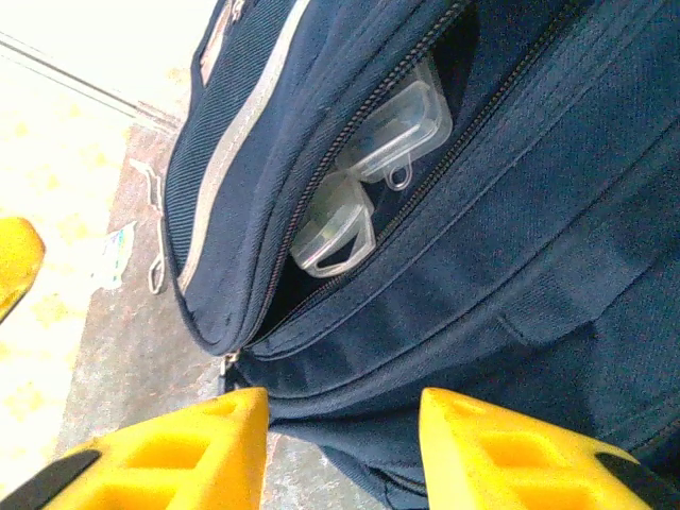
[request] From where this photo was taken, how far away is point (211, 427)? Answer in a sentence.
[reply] Point (211, 427) sits about 0.072 m away.
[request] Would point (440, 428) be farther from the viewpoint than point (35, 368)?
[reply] no
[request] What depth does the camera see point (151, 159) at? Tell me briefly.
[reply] Looks like 0.620 m.
